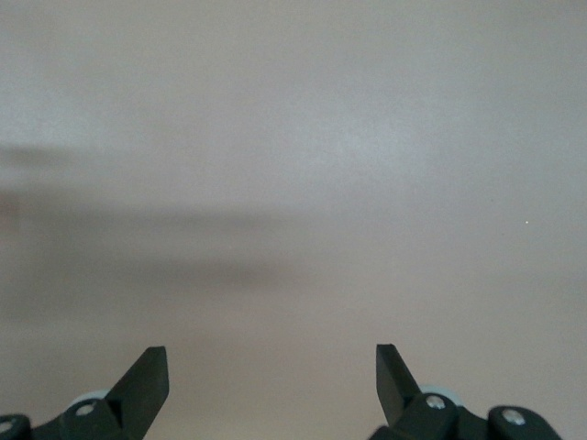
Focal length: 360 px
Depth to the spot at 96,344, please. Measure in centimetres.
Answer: 58.1
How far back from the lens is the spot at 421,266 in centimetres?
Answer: 55.7
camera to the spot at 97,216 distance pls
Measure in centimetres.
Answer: 55.4
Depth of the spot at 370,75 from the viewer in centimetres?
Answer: 51.9
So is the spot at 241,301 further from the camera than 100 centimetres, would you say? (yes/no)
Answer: No.
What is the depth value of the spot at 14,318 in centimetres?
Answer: 57.7
